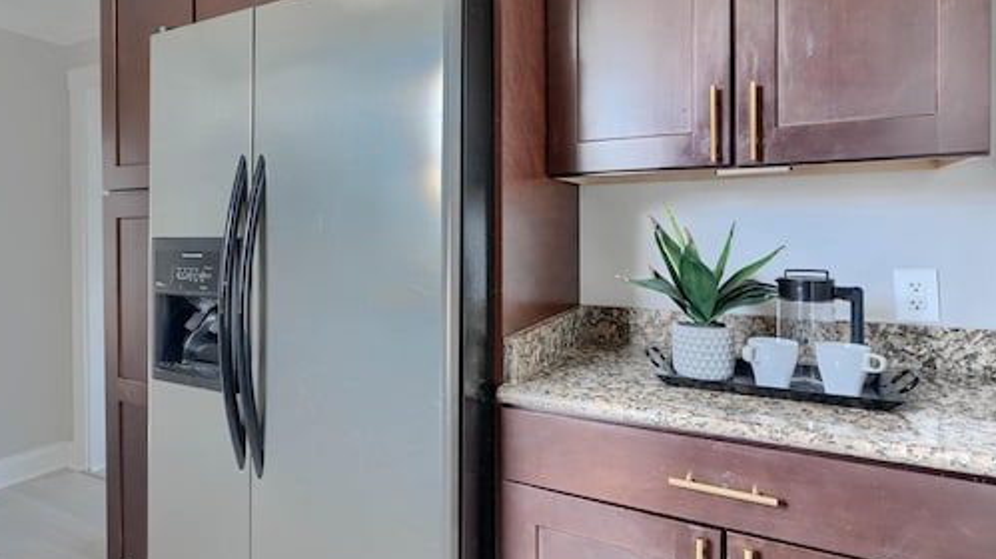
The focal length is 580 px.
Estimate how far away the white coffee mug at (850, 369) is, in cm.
114.1
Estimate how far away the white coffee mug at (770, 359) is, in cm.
122.6
